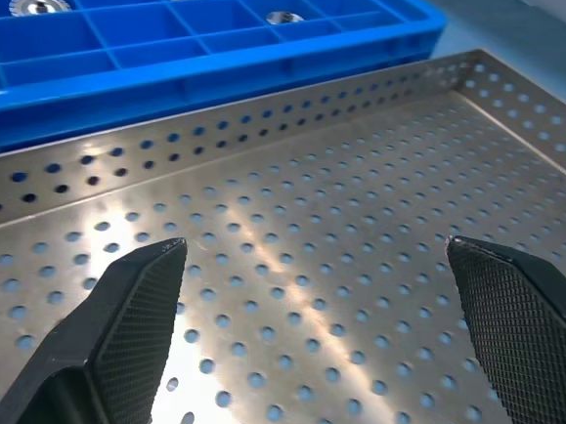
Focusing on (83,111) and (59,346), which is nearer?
(59,346)

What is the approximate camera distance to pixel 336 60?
27.4 centimetres

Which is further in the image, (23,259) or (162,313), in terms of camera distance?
(23,259)

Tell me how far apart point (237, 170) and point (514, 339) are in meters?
0.204

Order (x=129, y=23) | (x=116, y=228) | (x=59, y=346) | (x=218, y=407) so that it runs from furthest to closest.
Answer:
(x=129, y=23)
(x=116, y=228)
(x=218, y=407)
(x=59, y=346)

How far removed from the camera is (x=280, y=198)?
249 mm

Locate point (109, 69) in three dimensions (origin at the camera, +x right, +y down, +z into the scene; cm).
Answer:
(-10.7, -8.8, 23.4)

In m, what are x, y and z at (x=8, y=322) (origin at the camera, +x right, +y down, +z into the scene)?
(-0.126, 0.051, 0.174)

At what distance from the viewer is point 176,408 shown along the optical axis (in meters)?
0.163

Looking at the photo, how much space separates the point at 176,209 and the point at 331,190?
103 mm

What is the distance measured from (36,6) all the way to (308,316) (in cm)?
26.8

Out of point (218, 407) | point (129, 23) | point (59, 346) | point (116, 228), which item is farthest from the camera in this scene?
point (129, 23)

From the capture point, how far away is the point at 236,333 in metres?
0.189

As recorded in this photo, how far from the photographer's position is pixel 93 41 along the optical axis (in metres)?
0.247

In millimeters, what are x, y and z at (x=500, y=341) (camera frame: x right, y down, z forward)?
(45, 27, 80)

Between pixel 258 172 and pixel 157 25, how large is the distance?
0.138 metres

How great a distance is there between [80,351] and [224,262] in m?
0.158

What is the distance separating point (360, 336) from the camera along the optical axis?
19.9 centimetres

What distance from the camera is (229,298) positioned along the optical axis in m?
0.200

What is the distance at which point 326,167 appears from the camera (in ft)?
0.906

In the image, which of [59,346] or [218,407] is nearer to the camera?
[59,346]

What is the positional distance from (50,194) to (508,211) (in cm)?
29.8

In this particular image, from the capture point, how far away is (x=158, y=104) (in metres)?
0.216
